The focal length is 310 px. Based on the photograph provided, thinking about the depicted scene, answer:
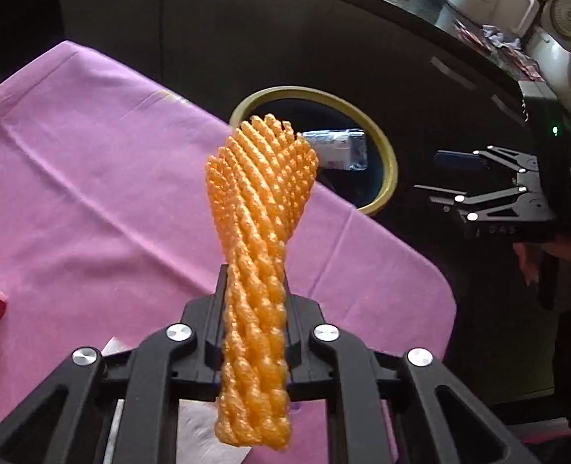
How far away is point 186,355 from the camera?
7.3 cm

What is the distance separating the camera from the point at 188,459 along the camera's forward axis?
0.16m

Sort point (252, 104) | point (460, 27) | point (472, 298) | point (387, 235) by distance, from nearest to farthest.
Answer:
point (387, 235), point (252, 104), point (460, 27), point (472, 298)

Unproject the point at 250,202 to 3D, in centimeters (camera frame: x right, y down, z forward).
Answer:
(-1.3, -1.1, 11.5)

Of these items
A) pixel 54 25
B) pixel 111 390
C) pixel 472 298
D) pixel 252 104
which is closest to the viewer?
pixel 111 390

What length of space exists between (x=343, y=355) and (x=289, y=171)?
0.280 ft

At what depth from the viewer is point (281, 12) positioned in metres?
0.53

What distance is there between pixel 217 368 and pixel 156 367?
17 millimetres

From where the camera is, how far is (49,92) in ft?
0.80

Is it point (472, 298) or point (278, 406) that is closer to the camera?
point (278, 406)

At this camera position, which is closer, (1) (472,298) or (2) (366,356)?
(2) (366,356)

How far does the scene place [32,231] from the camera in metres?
0.19

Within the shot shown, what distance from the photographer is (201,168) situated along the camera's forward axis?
262 millimetres

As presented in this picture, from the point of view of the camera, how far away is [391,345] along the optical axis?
0.23 m

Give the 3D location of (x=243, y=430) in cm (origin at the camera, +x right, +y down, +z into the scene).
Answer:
(-0.9, 5.0, 6.4)

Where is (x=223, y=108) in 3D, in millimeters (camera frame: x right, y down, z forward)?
(-176, -356, 815)

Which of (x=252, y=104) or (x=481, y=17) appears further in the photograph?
(x=481, y=17)

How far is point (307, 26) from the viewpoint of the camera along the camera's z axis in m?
0.55

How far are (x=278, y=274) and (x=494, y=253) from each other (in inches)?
51.30

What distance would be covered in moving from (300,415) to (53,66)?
45.1cm

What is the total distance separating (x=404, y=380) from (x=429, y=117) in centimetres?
75.7

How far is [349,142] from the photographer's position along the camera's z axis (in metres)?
0.40

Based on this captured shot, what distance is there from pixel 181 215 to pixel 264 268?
0.536 ft
